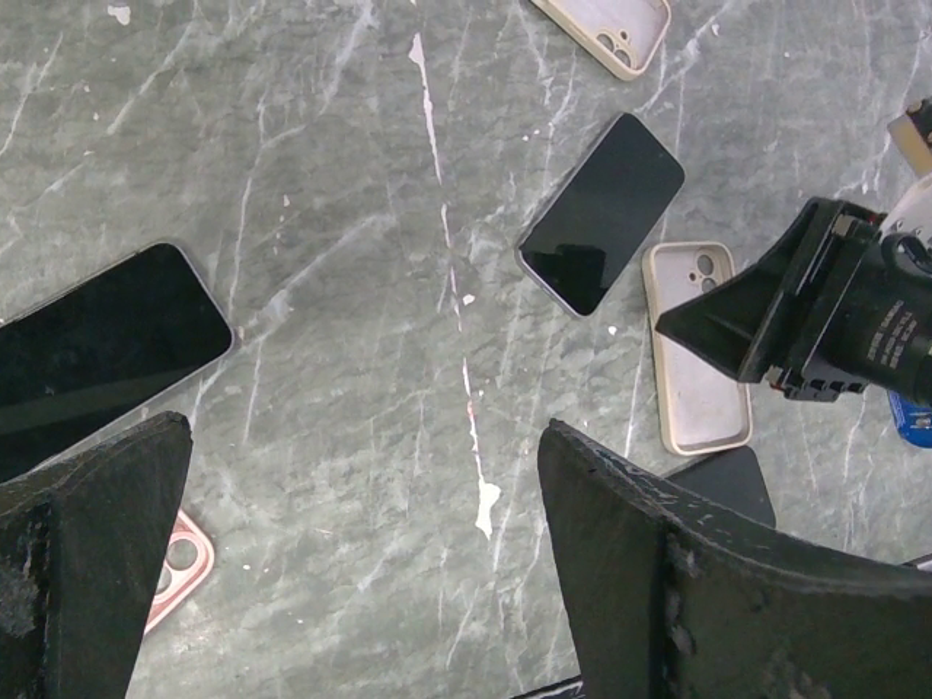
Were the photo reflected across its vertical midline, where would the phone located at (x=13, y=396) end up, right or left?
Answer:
right
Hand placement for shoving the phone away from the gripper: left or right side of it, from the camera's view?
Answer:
right
